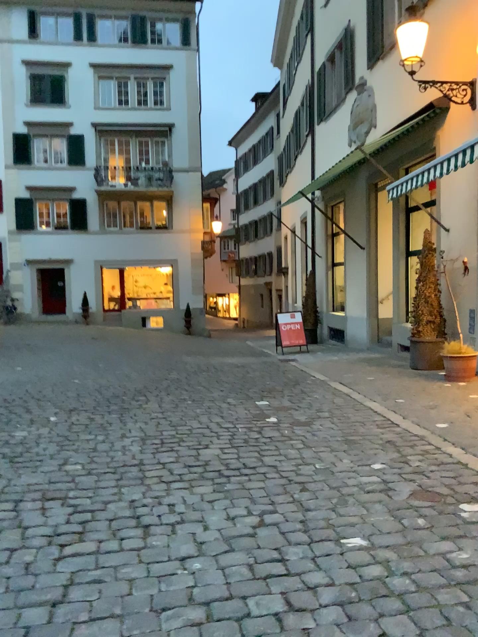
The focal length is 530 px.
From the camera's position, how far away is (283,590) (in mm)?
2264

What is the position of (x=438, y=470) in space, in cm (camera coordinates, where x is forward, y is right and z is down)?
(370, 140, 111)

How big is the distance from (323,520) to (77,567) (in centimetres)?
131

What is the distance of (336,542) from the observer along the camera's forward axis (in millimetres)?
2672

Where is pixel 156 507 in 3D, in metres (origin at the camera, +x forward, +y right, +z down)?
(3.11, -0.48, 1.16)

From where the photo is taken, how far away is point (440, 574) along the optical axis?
2355 mm

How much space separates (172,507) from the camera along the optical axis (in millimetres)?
3115

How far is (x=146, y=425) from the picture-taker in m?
4.89

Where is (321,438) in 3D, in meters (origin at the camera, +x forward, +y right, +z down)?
(4.53, 0.71, 1.09)

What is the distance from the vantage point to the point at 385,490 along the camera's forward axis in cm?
335

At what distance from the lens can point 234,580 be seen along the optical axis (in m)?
2.34

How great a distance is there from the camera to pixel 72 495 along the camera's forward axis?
130 inches

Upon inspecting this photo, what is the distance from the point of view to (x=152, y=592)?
224 centimetres

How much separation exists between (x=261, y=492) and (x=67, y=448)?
1.74m
